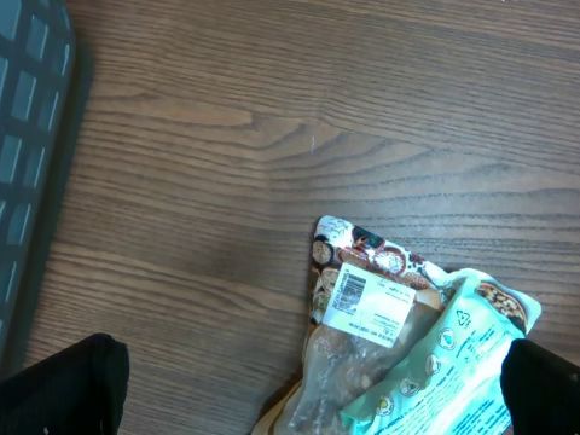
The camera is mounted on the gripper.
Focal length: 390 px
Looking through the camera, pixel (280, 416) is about 0.238 m away.
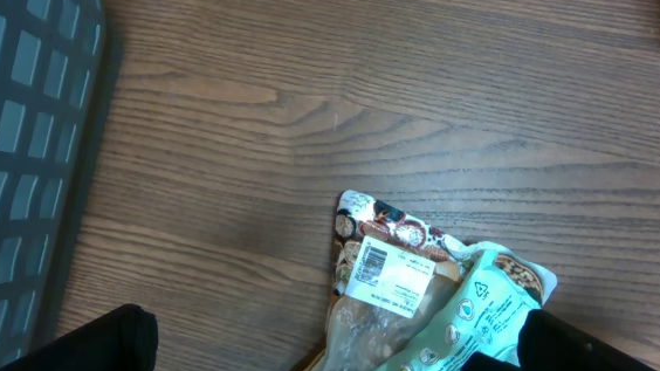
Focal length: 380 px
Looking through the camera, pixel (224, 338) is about 0.274 m away.
